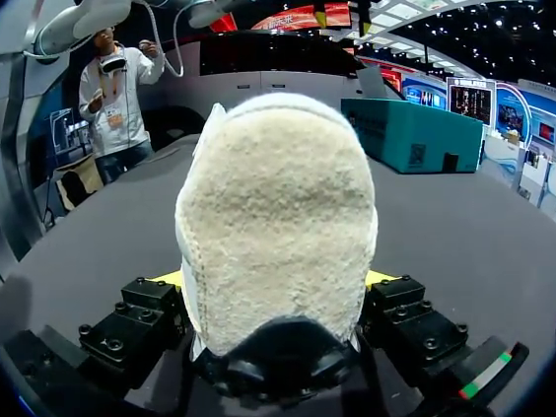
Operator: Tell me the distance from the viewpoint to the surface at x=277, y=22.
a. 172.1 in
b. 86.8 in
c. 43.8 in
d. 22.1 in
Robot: b
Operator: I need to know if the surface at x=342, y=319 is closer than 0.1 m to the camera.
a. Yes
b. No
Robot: a
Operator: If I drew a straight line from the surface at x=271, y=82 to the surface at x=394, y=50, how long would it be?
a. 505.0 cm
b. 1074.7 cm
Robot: a
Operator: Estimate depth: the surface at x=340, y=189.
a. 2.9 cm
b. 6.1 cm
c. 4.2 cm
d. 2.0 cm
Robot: b
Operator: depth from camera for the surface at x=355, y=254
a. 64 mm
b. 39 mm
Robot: a
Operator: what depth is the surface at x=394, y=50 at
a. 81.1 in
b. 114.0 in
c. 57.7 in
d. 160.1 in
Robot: d
